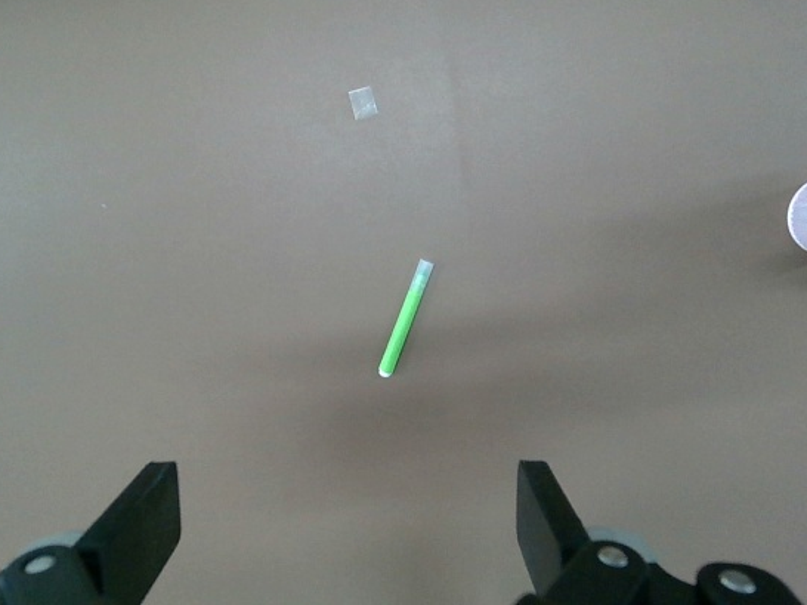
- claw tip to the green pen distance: 44.6 cm
